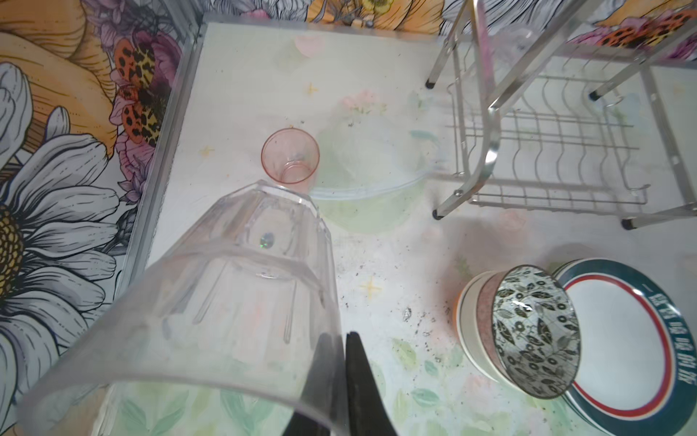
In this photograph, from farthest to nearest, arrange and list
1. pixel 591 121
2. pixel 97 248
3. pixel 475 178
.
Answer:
1. pixel 591 121
2. pixel 97 248
3. pixel 475 178

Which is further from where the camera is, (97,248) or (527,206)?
(527,206)

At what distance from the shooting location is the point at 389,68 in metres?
0.450

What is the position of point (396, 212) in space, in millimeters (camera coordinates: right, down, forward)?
(88, 4, 377)

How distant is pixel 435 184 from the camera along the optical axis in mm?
393

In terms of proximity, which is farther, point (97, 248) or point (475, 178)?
point (97, 248)

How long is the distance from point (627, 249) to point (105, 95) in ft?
2.607

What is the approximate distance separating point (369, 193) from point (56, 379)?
0.349m

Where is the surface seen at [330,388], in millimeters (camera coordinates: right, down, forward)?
(-3, 48, 71)

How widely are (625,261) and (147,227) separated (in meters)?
0.742

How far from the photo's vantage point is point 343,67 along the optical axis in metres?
0.446

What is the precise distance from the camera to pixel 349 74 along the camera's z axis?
442mm

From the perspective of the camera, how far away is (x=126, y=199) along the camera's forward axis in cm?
37.9

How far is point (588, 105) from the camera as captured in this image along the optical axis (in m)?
0.450

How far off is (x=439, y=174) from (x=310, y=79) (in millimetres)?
271

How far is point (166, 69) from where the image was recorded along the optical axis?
0.450 metres

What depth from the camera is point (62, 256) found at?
0.959 feet
